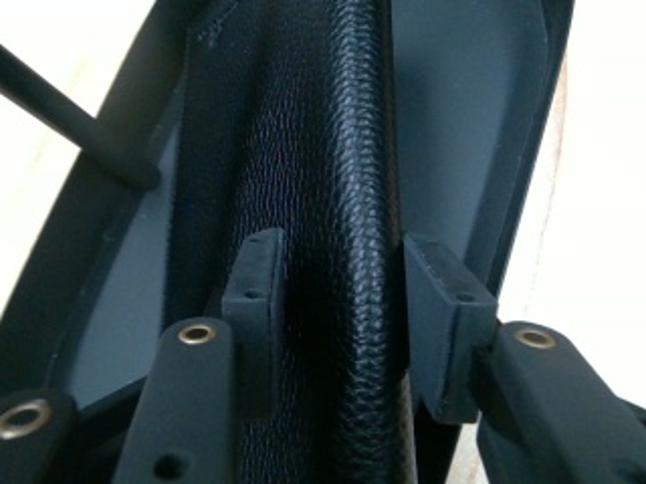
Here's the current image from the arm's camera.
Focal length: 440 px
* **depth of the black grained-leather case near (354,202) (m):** 0.10
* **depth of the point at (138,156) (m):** 0.18
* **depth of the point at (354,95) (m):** 0.11
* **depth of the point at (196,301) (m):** 0.14
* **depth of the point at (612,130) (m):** 0.15
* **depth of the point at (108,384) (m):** 0.17
